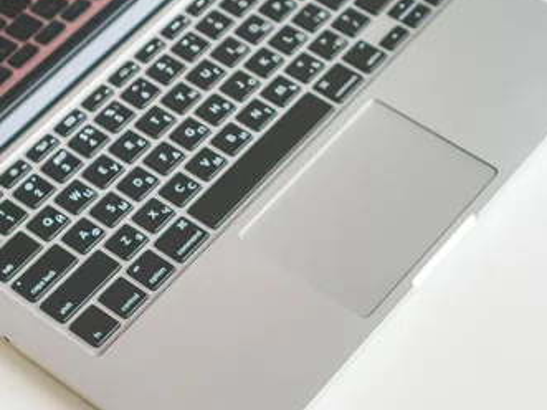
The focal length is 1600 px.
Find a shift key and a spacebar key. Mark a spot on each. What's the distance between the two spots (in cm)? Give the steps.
Shift key: at (80, 286), depth ≈ 78.9 cm
Spacebar key: at (260, 161), depth ≈ 83.4 cm
Difference across the image ≈ 10.9 cm
Depth difference = 83.4 - 78.9 = 4.5 cm
Straight-line distance = √(difference across the image² + depth difference²) = √(10.9² + 4.5²) = 11.8 cm
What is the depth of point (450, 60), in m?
0.871
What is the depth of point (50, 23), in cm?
84.9
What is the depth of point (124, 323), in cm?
78.2
